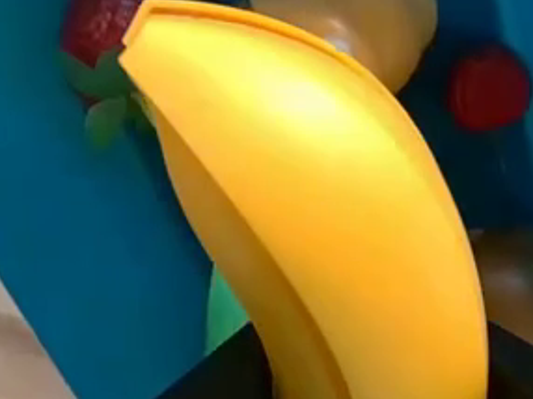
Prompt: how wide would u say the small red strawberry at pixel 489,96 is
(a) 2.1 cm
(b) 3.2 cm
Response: a

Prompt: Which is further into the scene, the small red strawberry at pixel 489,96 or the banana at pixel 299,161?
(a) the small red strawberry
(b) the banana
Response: a

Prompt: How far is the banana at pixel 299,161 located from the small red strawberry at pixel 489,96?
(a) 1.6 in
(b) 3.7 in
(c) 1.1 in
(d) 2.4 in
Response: b

